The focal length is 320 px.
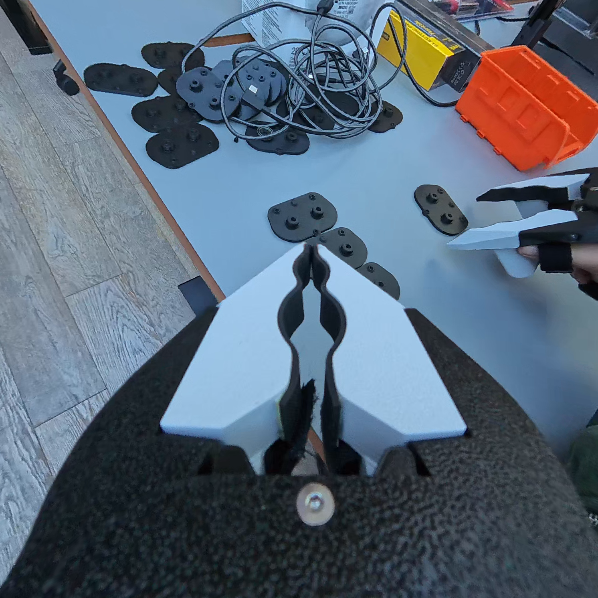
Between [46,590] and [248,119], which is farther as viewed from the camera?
[248,119]

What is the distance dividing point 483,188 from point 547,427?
0.901 ft

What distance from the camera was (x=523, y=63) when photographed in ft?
1.385

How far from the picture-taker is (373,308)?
96 mm

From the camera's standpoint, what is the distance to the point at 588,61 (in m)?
0.584

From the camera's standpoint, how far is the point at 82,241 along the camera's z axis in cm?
104.7

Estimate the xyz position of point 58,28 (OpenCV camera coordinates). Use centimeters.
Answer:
(-27.5, -31.2, 36.2)

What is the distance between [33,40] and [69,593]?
2.031m

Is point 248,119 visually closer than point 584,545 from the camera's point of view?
No

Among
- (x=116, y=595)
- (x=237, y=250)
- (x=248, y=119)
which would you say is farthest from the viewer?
(x=248, y=119)

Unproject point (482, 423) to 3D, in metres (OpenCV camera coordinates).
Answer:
(0.037, 0.025, 0.066)

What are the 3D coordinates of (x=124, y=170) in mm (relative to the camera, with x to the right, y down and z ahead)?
(-645, -479, 1191)

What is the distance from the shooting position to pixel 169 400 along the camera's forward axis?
0.236 ft

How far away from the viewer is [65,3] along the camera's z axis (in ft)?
1.256

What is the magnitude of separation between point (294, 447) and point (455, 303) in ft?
0.649

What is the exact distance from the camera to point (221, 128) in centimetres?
34.4

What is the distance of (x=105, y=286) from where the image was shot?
1000 mm

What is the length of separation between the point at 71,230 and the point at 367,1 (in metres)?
1.079

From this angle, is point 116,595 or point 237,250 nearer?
point 116,595

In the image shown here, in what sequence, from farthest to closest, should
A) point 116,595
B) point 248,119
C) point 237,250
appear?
point 248,119, point 237,250, point 116,595

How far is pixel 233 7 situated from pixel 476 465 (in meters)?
0.622

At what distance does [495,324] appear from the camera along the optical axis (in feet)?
0.996

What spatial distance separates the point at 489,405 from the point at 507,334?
28.0 centimetres
